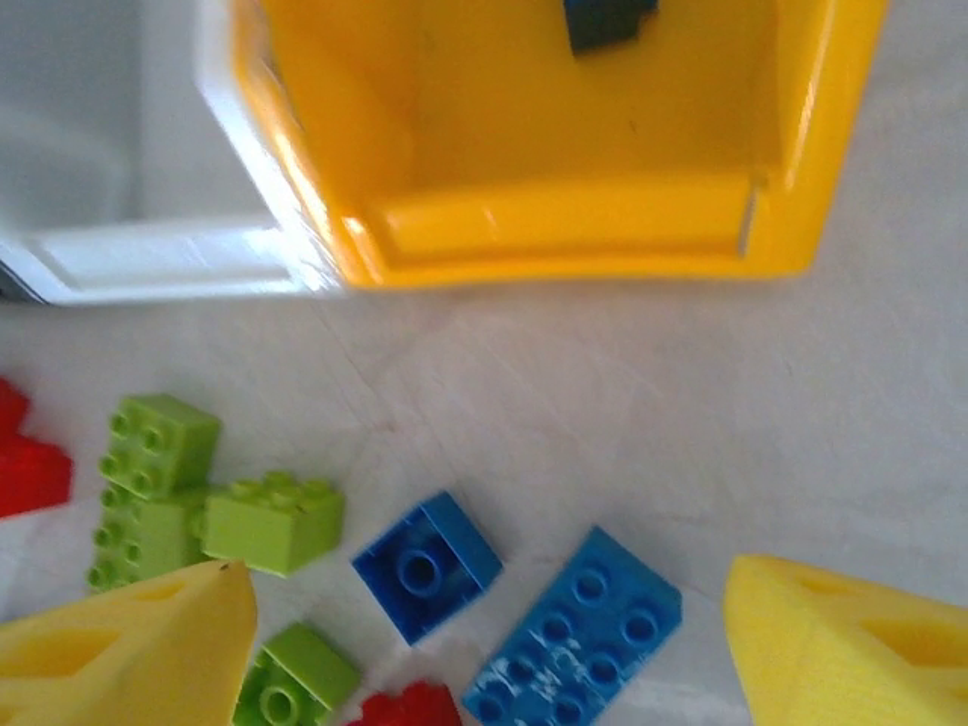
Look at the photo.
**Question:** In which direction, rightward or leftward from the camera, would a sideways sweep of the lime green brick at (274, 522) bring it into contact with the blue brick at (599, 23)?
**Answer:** Rightward.

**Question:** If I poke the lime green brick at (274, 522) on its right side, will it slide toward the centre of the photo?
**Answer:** No.

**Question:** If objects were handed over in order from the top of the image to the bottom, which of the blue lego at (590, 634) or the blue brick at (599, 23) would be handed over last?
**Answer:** The blue lego.

